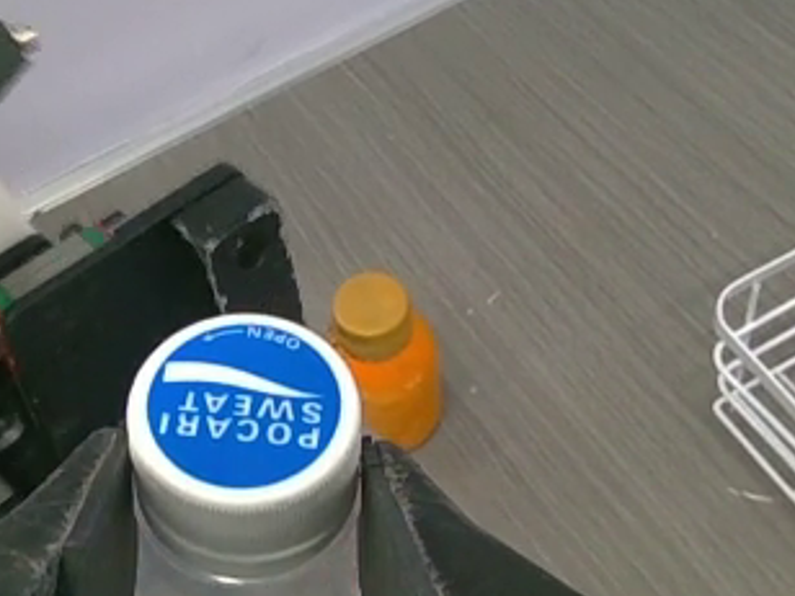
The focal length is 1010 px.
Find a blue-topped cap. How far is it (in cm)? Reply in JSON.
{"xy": [243, 416], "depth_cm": 12.3}
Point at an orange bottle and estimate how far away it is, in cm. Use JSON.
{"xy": [380, 334], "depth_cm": 49.5}
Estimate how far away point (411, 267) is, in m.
0.655
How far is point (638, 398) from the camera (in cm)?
58.0
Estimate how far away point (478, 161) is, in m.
0.691
